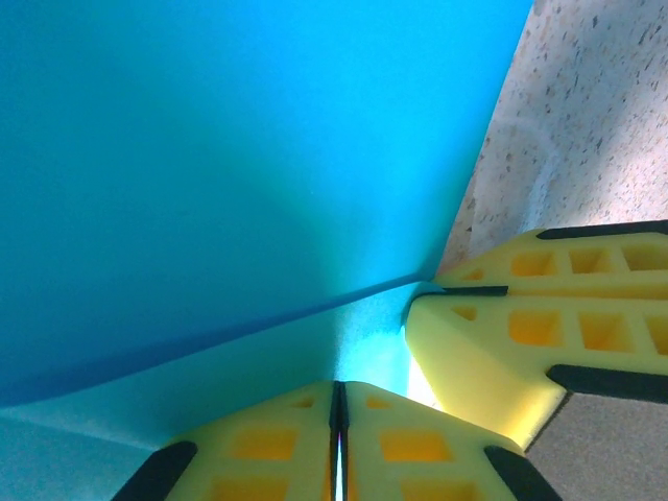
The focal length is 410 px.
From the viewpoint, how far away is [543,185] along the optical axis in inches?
4.80

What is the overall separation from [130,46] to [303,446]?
0.058 metres

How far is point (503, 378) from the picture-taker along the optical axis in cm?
7.6

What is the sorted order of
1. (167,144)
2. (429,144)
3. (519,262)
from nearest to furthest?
1. (167,144)
2. (429,144)
3. (519,262)

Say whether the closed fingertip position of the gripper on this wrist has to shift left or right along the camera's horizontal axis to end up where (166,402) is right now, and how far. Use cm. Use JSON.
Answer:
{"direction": "left", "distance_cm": 2.8}

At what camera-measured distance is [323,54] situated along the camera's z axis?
54 millimetres

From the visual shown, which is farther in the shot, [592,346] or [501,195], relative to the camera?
[501,195]

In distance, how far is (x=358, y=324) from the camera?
0.089m

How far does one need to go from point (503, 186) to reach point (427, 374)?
0.053 m

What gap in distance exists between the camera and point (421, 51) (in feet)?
0.213

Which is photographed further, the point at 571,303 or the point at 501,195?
the point at 501,195

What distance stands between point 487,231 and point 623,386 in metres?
0.055

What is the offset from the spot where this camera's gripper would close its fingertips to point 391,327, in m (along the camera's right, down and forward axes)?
(0.013, -0.015, 0.006)

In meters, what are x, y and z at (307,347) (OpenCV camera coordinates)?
(-0.005, 0.019, 0.081)

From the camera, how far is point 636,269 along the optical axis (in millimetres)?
96

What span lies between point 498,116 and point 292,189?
0.184ft

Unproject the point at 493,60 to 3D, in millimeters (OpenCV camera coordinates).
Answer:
(31, -37, 79)

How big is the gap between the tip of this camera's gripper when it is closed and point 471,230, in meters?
0.055

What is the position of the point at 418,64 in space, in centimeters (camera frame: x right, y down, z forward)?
(1.4, -3.0, 6.6)

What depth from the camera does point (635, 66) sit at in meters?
0.124

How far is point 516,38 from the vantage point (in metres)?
0.081

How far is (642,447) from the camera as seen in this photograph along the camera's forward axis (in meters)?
0.068

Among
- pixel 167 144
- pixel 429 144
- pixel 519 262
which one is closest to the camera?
pixel 167 144

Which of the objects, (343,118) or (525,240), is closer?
(343,118)

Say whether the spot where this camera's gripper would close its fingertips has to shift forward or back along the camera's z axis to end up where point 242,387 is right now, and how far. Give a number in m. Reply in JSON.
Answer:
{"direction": "back", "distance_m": 0.019}

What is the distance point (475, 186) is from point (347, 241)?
0.042 meters
